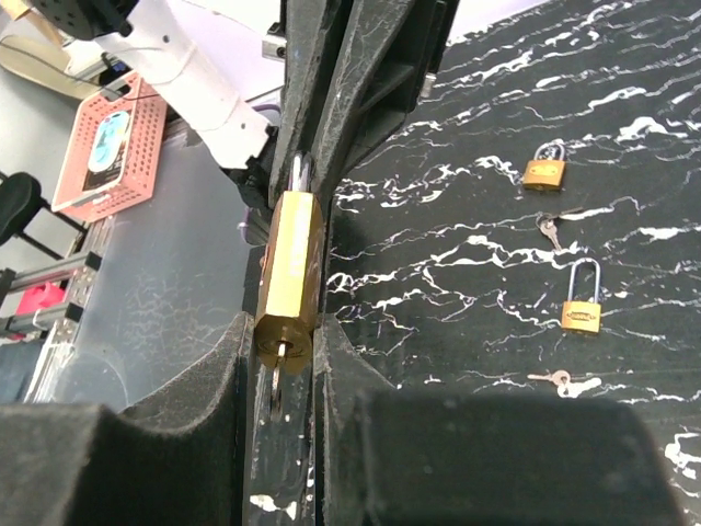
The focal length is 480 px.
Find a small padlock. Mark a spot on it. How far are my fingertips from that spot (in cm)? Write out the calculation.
Where the fingertips would meet: at (287, 324), depth ≈ 14.9 cm
Small padlock: at (542, 175), depth ≈ 49.9 cm
Forward = object depth − fingertip depth = 49.9 − 14.9 = 35.0 cm
Right of the fingertips ≈ 25.0 cm
Down from the fingertips ≈ -11.5 cm
Total distance = √(forward² + right² + down²) = √(35.0² + 25.0² + (-11.5)²) = 44.5 cm
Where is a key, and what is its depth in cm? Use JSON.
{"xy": [546, 225], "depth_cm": 48.0}
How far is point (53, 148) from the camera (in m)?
2.399
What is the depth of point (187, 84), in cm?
47.9
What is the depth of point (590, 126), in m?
0.508
